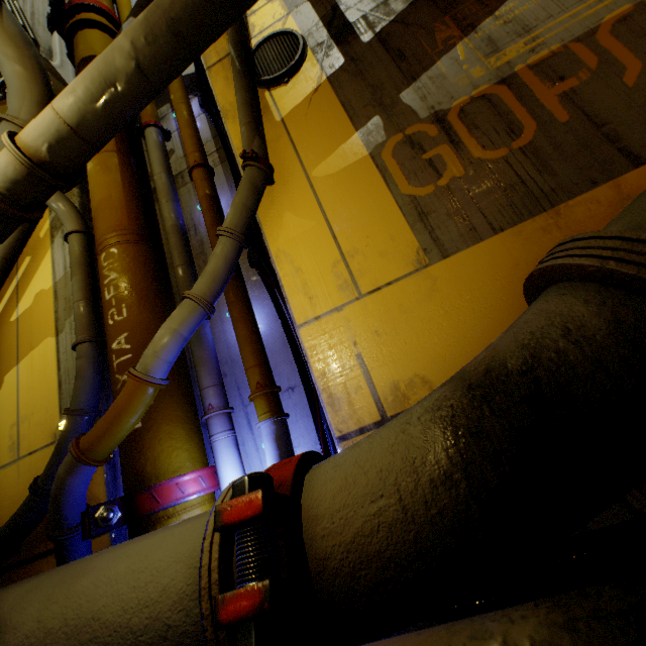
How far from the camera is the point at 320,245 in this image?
10.4ft

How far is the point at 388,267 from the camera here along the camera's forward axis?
290 centimetres

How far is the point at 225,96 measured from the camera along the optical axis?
4.18 meters

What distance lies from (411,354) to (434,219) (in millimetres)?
1235

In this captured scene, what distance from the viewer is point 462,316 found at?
8.53 ft

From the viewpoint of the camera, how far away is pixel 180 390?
10.9ft

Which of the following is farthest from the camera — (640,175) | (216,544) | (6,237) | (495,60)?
(6,237)

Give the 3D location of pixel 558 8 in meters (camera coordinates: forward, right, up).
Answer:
(3.03, 2.21, 2.95)

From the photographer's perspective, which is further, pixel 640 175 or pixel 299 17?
pixel 299 17

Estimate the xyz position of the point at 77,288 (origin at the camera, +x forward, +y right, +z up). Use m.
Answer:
(3.74, -2.85, 0.40)

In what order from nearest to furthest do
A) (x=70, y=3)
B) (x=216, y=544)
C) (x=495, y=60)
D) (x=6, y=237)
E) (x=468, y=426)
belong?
(x=468, y=426) < (x=216, y=544) < (x=495, y=60) < (x=6, y=237) < (x=70, y=3)

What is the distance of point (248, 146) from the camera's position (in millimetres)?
3240

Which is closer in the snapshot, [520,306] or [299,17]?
[520,306]

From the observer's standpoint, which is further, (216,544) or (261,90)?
(261,90)

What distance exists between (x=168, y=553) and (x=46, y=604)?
80 cm

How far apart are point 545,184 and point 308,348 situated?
7.93 ft

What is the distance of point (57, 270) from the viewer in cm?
436

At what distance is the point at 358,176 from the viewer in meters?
3.24

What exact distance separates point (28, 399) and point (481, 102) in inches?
233

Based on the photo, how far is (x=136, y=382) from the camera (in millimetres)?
2600

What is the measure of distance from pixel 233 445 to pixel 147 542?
4.18 ft

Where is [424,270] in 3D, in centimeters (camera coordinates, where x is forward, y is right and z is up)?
(279, 88, 46)

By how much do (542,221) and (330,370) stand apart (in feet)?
6.92
